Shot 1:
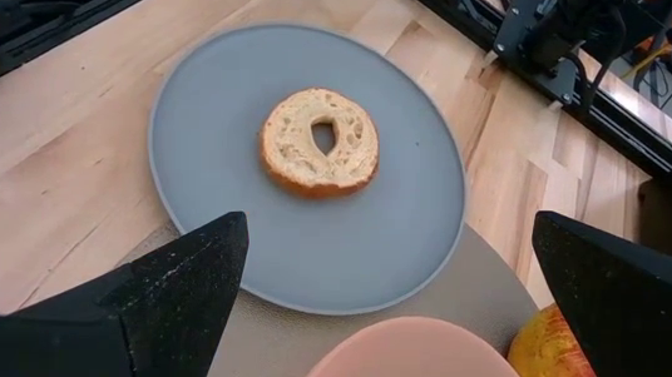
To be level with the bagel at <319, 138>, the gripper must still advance 23.4 centimeters.
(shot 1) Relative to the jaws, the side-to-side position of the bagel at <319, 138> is 4.3 centimeters to the left.
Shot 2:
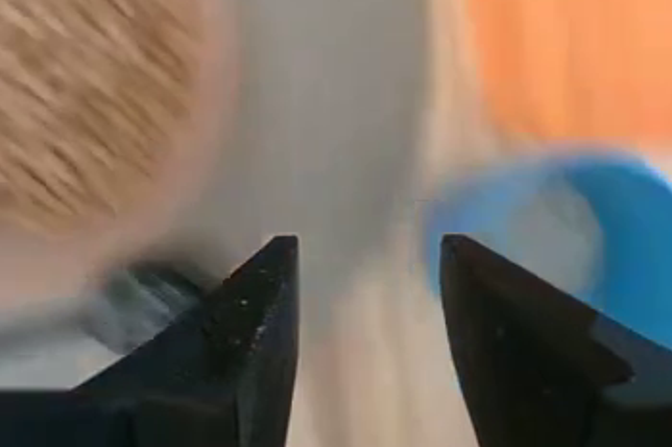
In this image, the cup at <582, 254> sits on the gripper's right.
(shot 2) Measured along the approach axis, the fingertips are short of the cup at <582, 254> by 15.1 centimeters.
